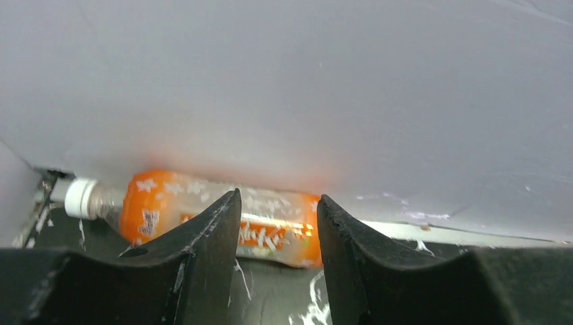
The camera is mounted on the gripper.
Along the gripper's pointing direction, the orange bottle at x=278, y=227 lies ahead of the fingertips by 2.9 cm.
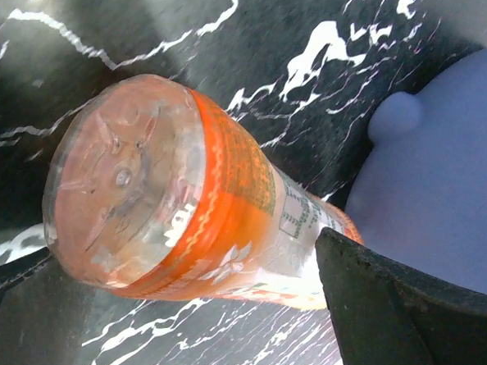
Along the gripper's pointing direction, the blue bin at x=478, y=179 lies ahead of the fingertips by 3.8 cm.
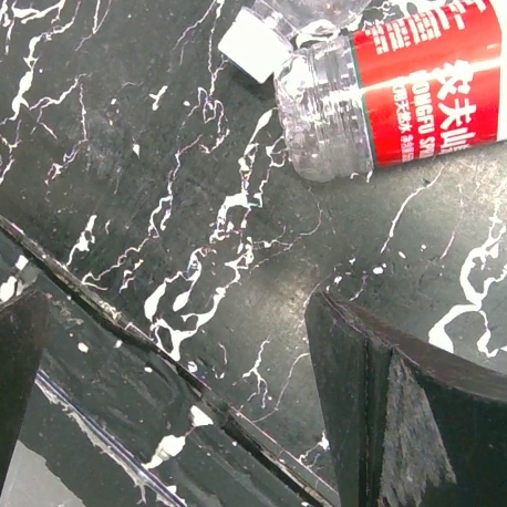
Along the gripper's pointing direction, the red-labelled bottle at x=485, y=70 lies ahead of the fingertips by 8.3 cm.
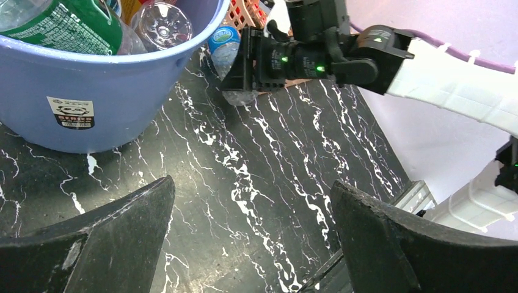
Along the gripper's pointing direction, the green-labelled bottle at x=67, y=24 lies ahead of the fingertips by 6.7 cm.
